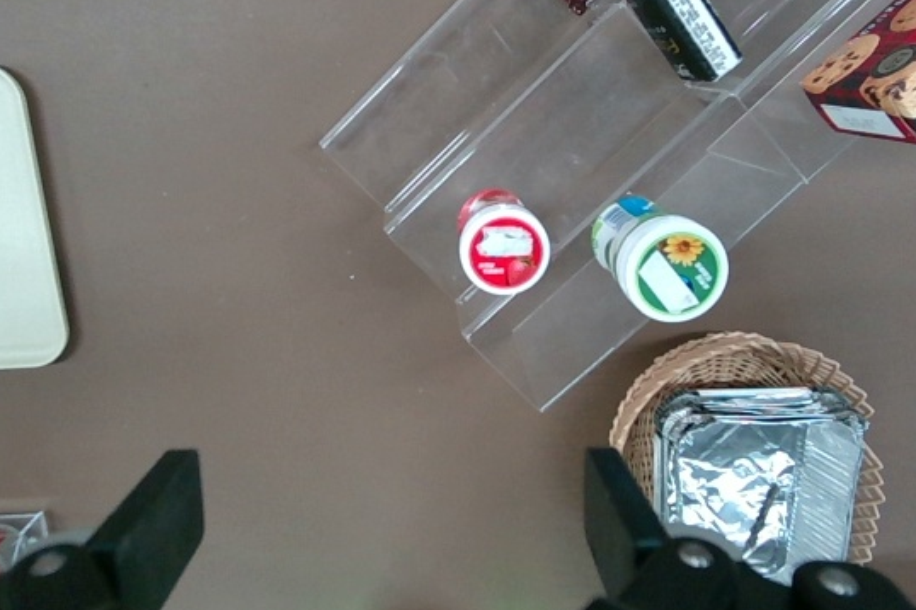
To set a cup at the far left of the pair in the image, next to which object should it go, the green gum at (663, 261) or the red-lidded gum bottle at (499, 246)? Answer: the red-lidded gum bottle
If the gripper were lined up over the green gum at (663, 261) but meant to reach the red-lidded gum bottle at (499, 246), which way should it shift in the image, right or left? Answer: left
